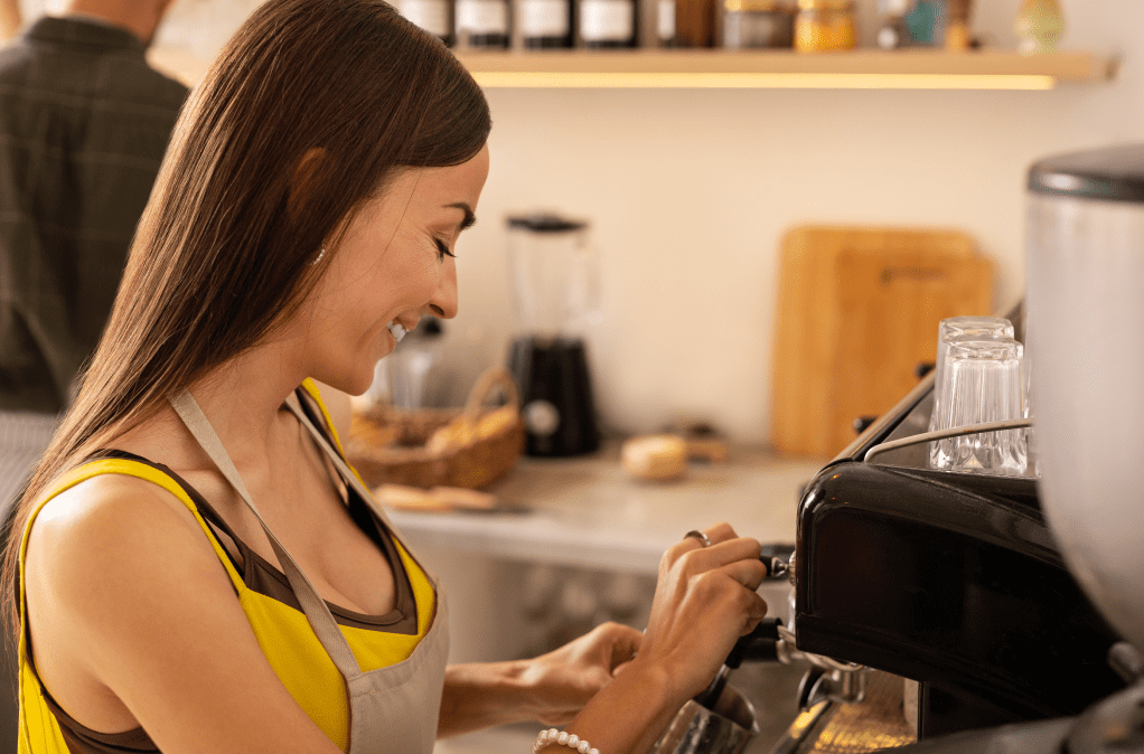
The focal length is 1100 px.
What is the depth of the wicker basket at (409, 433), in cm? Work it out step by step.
Edge pixels: (349, 459), (519, 407)
Actual span ≈ 34.2 cm
Apparent span = √((519 - 349)² + (459 - 407)²) = 178 px
Distance from the camera = focal length × actual span / apparent span = 1100 × 34.2 / 178 = 211.3 cm
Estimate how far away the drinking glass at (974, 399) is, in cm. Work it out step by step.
Edge pixels: (978, 338), (977, 472)
Actual span ≈ 9.4 cm
Apparent span = √((978 - 977)² + (472 - 338)²) = 134 px
Distance from the camera = focal length × actual span / apparent span = 1100 × 9.4 / 134 = 77.2 cm
